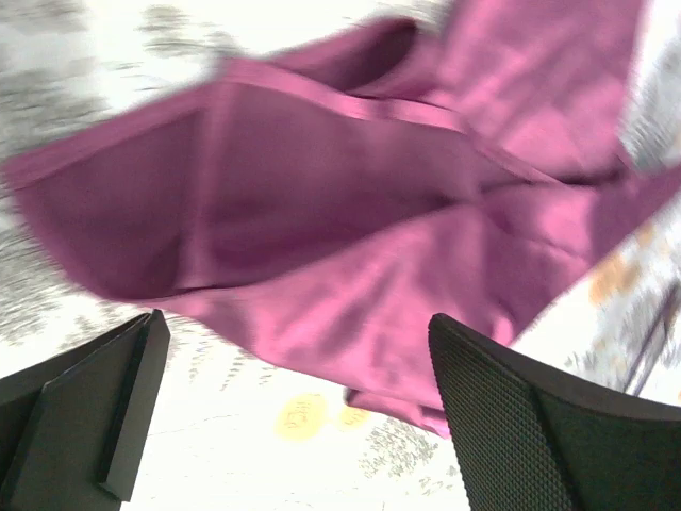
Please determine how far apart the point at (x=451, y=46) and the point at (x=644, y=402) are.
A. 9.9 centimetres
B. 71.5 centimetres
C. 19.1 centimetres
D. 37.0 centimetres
C

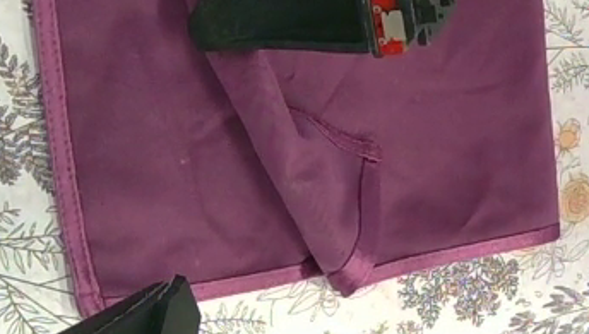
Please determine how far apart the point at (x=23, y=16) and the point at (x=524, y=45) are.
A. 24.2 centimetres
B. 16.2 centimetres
A

